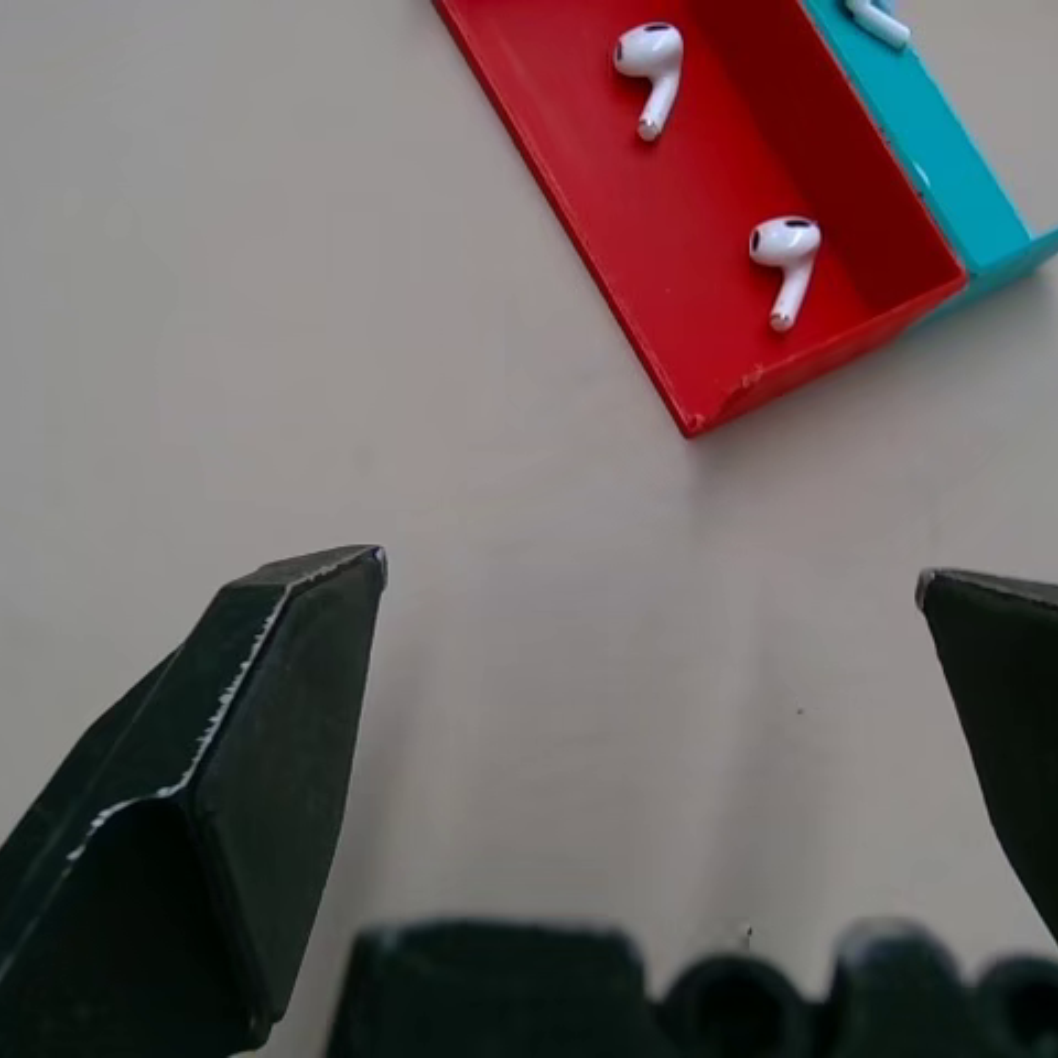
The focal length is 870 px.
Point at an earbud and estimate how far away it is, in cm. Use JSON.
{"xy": [649, 49], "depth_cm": 21.9}
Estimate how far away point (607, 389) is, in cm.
20.9
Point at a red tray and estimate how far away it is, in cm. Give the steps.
Pixel: (768, 137)
Edges: (566, 226), (839, 68)
Size in the image = √((839 - 566)² + (226 - 68)²) = 315 px
Actual size ≈ 7.8 cm
Depth = focal length · actual size / size in the image = 870 · 7.8 / 315 = 21.5 cm
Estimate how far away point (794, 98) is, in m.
0.222
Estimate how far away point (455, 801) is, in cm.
16.3
